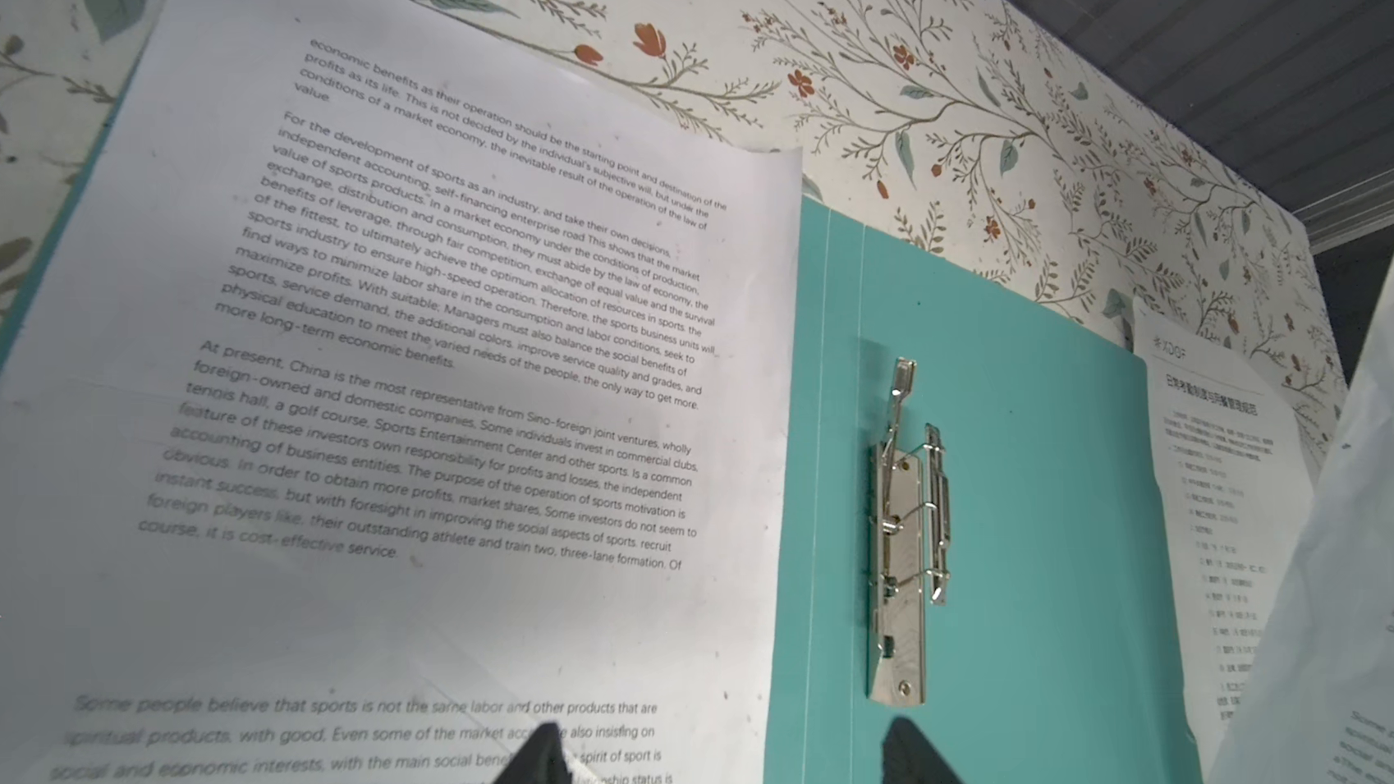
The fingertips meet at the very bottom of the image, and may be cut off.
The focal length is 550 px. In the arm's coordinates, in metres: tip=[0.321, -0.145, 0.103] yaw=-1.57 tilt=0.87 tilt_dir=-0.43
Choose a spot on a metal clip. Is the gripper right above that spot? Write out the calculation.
Metal clip: pixel (910, 488)
Spot straight below the gripper: (589, 698)
Gap right in the image ≈ 0.131 m
Gap up in the image ≈ 0.071 m
Image right, in the arm's axes = (cos(yaw), sin(yaw)) = (cos(-1.57), sin(-1.57)) = (0.001, -1.000)
Image up, in the arm's axes = (-sin(yaw), cos(yaw)) = (1.000, 0.001)
Move = gap right · image right + gap up · image up = 0.131 · (0.001, -1.000) + 0.071 · (1.000, 0.001) = (0.071, -0.131) m
New position = tip + move = (0.321, -0.145) + (0.071, -0.131) = (0.392, -0.276) m
Length of the move = √(0.071² + (-0.131)²) = 0.149 m
Lined up (within 0.02 m)? 0.149 ≥ 0.02, so no
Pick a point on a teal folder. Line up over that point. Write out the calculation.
Teal folder: pixel (1052, 717)
Spot straight below the gripper: (589, 698)
Gap right in the image ≈ 0.217 m
Gap up in the image ≈ -0.020 m
Image right, in the arm's axes = (cos(yaw), sin(yaw)) = (cos(-1.57), sin(-1.57)) = (0.001, -1.000)
Image up, in the arm's axes = (-sin(yaw), cos(yaw)) = (1.000, 0.001)
Move = gap right · image right + gap up · image up = 0.217 · (0.001, -1.000) + (-0.020) · (1.000, 0.001) = (-0.020, -0.217) m
New position = tip + move = (0.321, -0.145) + (-0.020, -0.217) = (0.301, -0.362) m
Length of the move = √((-0.020)² + (-0.217)²) = 0.218 m
Already lined up (within 0.02 m)? 0.218 ≥ 0.02, so no
